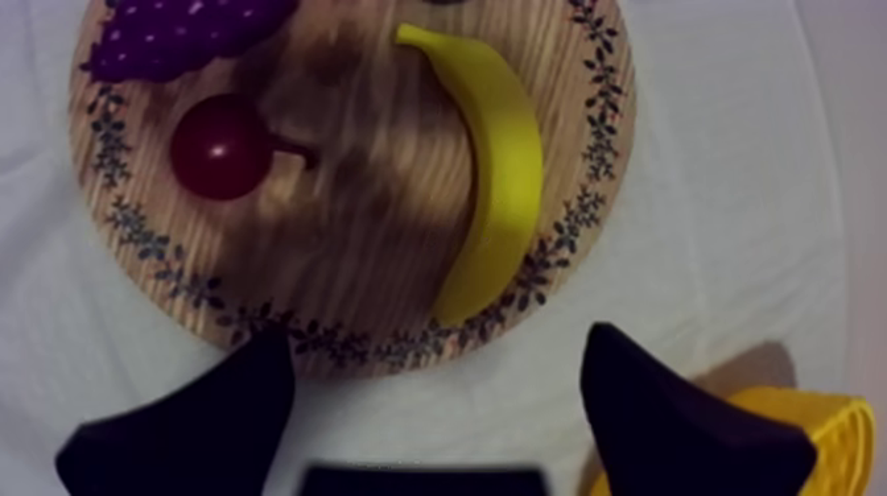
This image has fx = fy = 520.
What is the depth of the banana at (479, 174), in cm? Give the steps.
True size: about 12.5 cm
Endpoints: (462, 39), (495, 298)
Size in the image = sqrt((495 - 462)^2 + (298 - 39)^2) = 261 px
Depth = focal length * true size / size in the image = 520 * 12.5 / 261 = 24.9 cm
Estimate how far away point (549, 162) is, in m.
0.266
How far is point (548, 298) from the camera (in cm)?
26.8
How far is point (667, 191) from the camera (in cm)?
29.8
